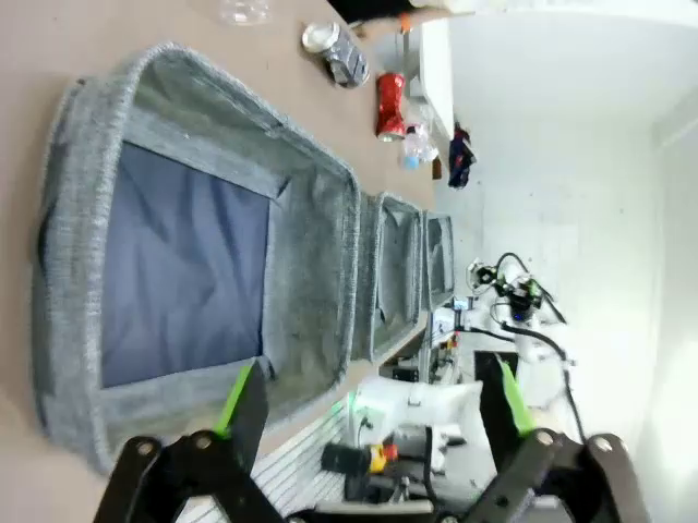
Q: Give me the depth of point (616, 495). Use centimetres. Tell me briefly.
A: It's roughly 6.5 cm from the lens.
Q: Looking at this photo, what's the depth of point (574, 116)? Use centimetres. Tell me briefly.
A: I'd say 306.4 cm.
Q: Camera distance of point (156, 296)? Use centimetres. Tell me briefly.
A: 26.3 cm from the camera.
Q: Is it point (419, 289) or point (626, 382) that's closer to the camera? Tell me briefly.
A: Point (419, 289) sits closer.
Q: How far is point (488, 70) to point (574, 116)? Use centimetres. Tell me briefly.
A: 101.7 cm
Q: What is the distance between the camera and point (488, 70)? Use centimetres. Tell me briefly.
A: Roughly 277.8 cm from the viewpoint.
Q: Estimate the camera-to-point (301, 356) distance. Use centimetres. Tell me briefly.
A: It's roughly 40.9 cm from the lens.
